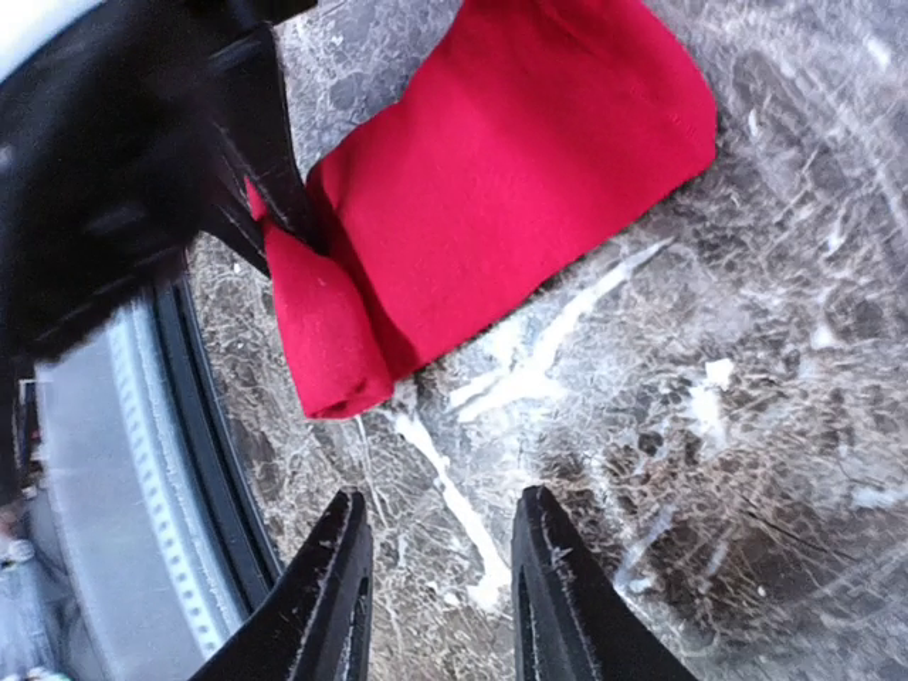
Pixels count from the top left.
- the red fabric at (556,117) horizontal side vs hand: Right
- lens-to-red fabric distance: 110 mm
